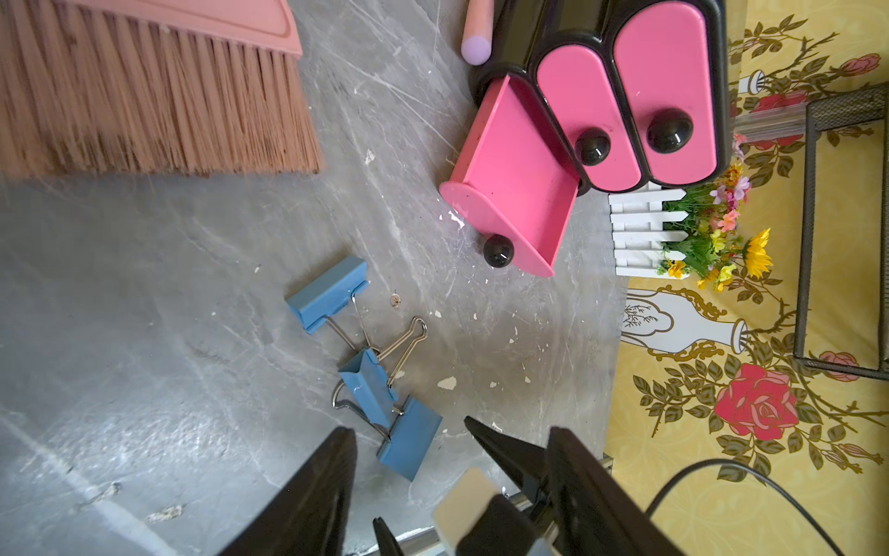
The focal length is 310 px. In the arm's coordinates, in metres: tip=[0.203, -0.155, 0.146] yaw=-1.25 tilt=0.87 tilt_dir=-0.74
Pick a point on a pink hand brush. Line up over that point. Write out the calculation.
Pink hand brush: at (144, 96)
Where the gripper would land: (284, 343)
Gap right in the picture ≈ -0.055 m
Gap up in the picture ≈ 0.119 m
Picture right, in the arm's axes = (cos(yaw), sin(yaw)) = (cos(-1.25), sin(-1.25)) = (0.315, -0.949)
Picture up, in the arm's axes = (-sin(yaw), cos(yaw)) = (0.949, 0.315)
Move = gap right · picture right + gap up · picture up = -0.055 · (0.315, -0.949) + 0.119 · (0.949, 0.315) = (0.096, 0.090) m
Goal = tip + move = (0.203, -0.155) + (0.096, 0.090) = (0.299, -0.065) m
Distance to move = √(0.096² + 0.090²) = 0.132 m
Lined up already (within 0.02 m)? 0.132 ≥ 0.02, so no
